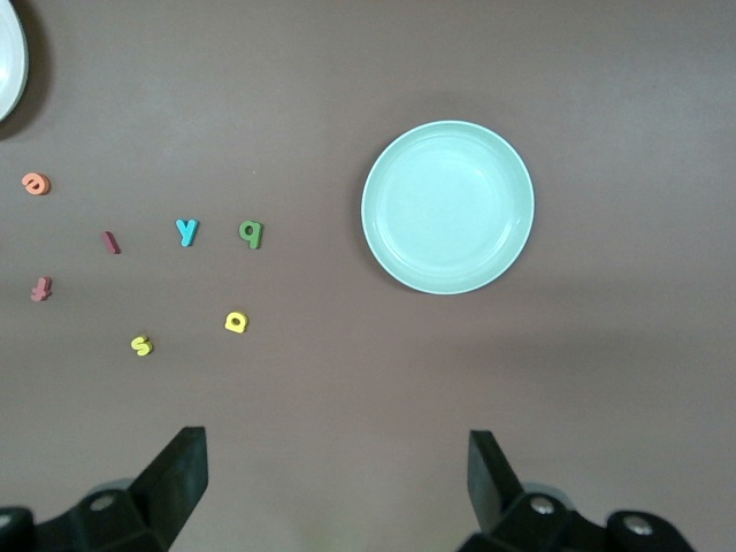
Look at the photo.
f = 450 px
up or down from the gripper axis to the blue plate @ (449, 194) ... up
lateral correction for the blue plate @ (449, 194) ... right
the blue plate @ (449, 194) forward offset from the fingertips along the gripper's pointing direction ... 38 cm
